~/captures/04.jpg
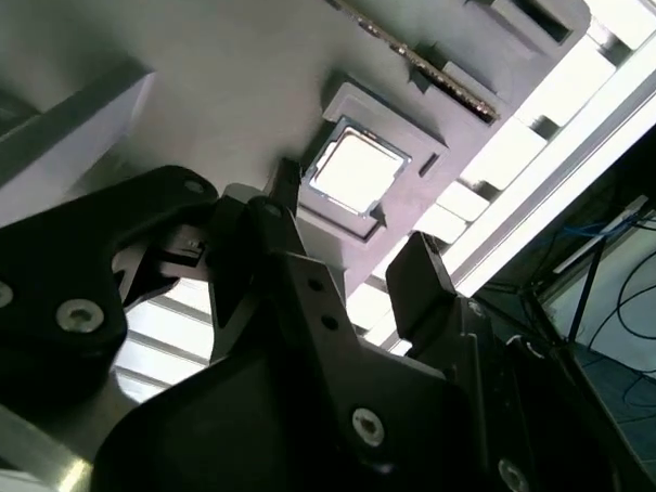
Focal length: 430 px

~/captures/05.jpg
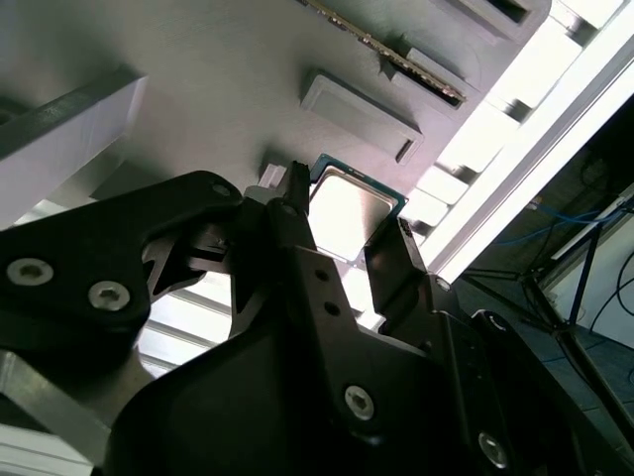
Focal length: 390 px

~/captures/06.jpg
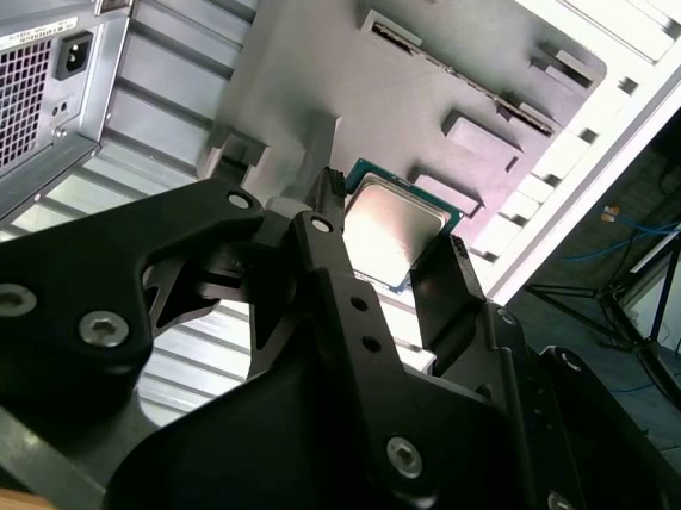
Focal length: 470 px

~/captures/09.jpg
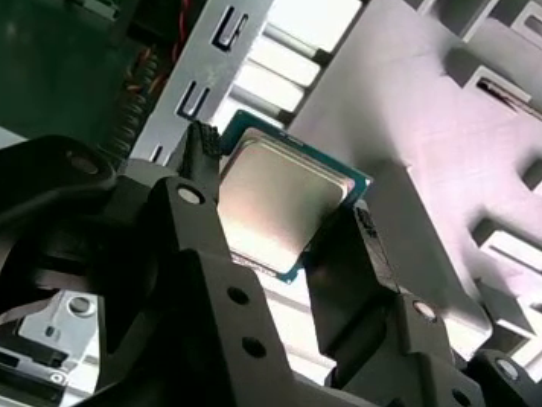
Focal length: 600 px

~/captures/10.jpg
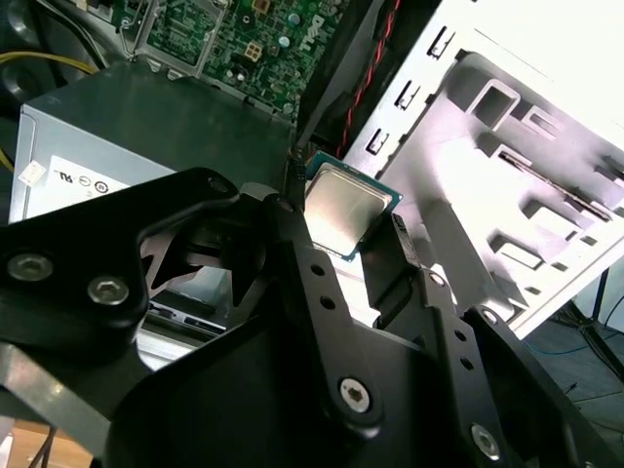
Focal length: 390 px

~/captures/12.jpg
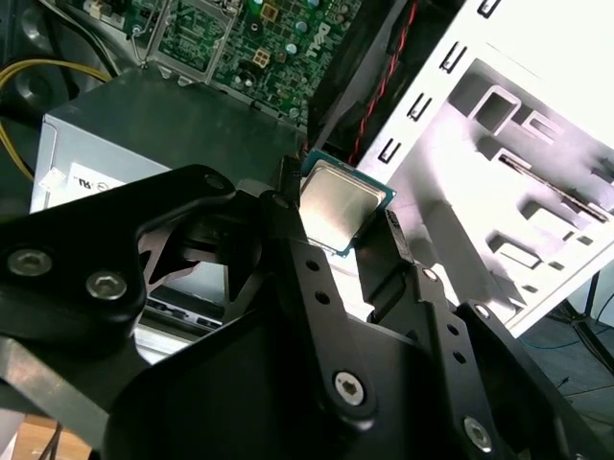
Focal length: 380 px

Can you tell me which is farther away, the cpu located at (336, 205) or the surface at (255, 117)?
the surface at (255, 117)
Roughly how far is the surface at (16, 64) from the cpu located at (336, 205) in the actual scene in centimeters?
about 24.3 cm
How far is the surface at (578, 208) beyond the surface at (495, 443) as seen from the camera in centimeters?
about 28.5 cm
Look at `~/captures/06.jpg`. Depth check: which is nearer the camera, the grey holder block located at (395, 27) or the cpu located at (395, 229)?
the cpu
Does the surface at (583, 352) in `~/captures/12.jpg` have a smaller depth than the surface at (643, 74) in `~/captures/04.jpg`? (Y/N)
N
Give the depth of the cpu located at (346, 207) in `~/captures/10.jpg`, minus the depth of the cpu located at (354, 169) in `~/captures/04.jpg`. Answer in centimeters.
-4.4 cm
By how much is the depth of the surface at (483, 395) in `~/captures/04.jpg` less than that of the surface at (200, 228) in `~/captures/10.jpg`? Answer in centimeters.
2.4 cm
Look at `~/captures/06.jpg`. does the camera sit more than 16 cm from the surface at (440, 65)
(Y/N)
Y
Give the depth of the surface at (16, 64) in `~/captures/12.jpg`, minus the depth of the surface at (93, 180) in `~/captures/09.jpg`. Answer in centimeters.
14.0 cm
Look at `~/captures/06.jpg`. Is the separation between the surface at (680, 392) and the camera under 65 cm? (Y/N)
N
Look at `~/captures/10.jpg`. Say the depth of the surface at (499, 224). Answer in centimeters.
about 38.6 cm
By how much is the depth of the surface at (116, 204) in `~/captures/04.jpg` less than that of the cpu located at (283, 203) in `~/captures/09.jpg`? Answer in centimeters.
5.9 cm
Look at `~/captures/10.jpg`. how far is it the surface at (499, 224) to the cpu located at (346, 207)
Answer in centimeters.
about 29.6 cm
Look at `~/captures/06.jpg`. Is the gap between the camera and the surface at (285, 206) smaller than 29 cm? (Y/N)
Y
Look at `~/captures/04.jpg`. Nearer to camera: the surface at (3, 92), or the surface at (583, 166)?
the surface at (3, 92)
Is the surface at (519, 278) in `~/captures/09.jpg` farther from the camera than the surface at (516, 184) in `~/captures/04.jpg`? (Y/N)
Y
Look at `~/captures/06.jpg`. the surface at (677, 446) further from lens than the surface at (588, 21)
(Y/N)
Y
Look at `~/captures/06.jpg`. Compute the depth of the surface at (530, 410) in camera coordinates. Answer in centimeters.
about 8.5 cm
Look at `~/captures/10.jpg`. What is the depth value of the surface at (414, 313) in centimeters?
about 10.9 cm
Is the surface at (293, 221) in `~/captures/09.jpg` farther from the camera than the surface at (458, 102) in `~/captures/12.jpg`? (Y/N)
N
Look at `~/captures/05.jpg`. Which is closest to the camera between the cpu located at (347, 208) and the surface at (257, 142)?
the cpu located at (347, 208)
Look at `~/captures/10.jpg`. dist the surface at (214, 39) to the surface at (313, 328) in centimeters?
about 27.2 cm
